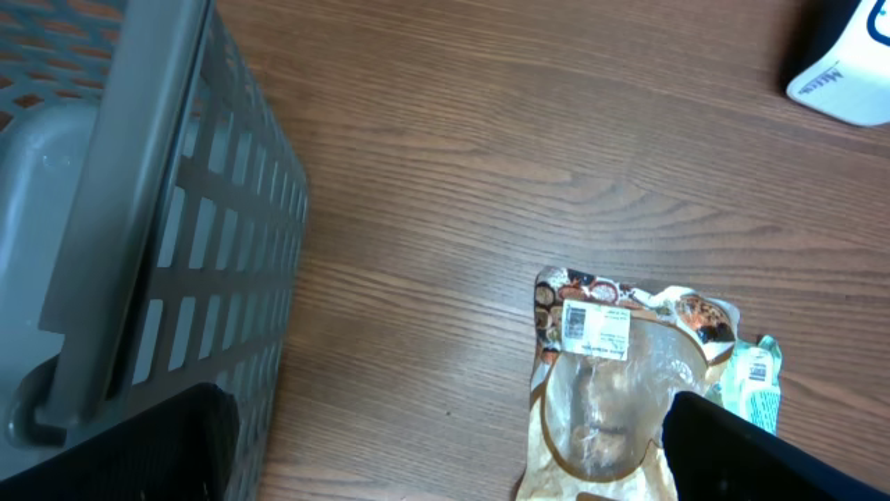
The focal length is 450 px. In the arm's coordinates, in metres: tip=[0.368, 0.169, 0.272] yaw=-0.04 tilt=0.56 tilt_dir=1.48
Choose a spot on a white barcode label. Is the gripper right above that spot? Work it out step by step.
White barcode label: at (594, 322)
Going straight down, the gripper lands at: (435, 327)
Offset right in the image ≈ 0.120 m
Offset up in the image ≈ 0.007 m
Image right, in the arm's axes = (cos(yaw), sin(yaw)) = (cos(-0.04), sin(-0.04)) = (0.999, -0.040)
Image up, in the arm's axes = (-sin(yaw), cos(yaw)) = (0.040, 0.999)
Move = offset right × image right + offset up × image up = 0.120 × (0.999, -0.040) + 0.007 × (0.040, 0.999) = (0.120, 0.002) m
New position = tip + move = (0.368, 0.169) + (0.120, 0.002) = (0.488, 0.171) m
Distance to move = √(0.120² + 0.002²) = 0.120 m
Lined up (within 0.02 m)? 0.120 ≥ 0.02, so no
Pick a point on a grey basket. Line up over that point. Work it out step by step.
Grey basket: at (153, 178)
Going straight down, the gripper lands at: (435, 327)
Offset right in the image ≈ -0.068 m
Offset up in the image ≈ 0.050 m
Image right, in the arm's axes = (cos(yaw), sin(yaw)) = (cos(-0.04), sin(-0.04)) = (0.999, -0.040)
Image up, in the arm's axes = (-sin(yaw), cos(yaw)) = (0.040, 0.999)
Move = offset right × image right + offset up × image up = -0.068 × (0.999, -0.040) + 0.050 × (0.040, 0.999) = (-0.066, 0.053) m
New position = tip + move = (0.368, 0.169) + (-0.066, 0.053) = (0.302, 0.222) m
Distance to move = √((-0.066)² + 0.053²) = 0.085 m
Already lined up (within 0.02 m)? 0.085 ≥ 0.02, so no
